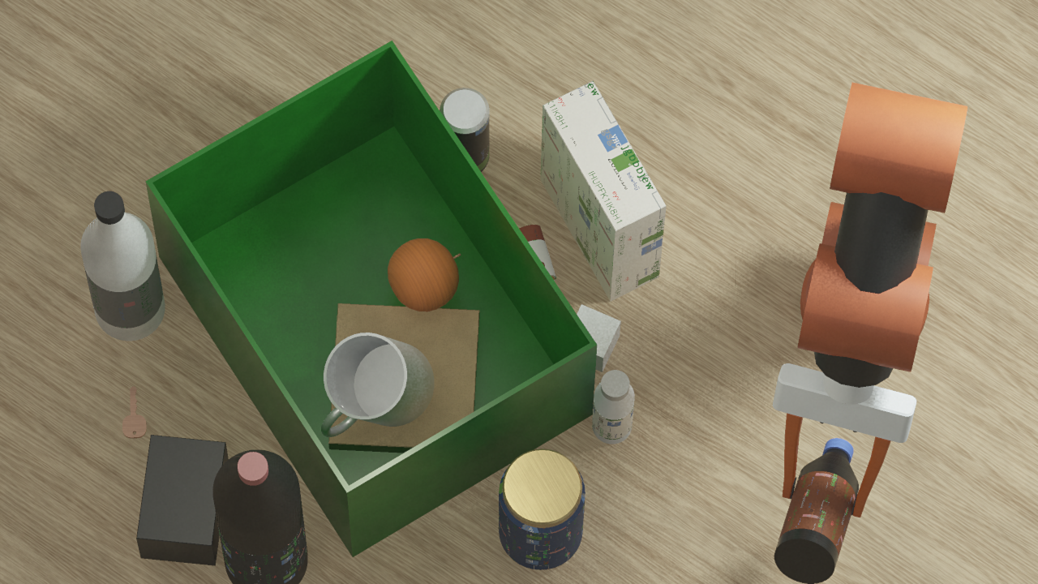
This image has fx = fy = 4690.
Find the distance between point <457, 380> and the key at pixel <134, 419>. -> Around 0.35 m.
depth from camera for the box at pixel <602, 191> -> Around 4.87 m.
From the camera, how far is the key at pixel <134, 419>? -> Around 4.99 m.
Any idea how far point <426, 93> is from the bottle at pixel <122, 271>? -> Around 0.37 m.
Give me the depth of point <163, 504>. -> Around 4.89 m.
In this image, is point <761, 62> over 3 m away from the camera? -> Yes.
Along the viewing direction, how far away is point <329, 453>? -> Around 4.98 m.
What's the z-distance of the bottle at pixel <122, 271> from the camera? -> Around 4.85 m.
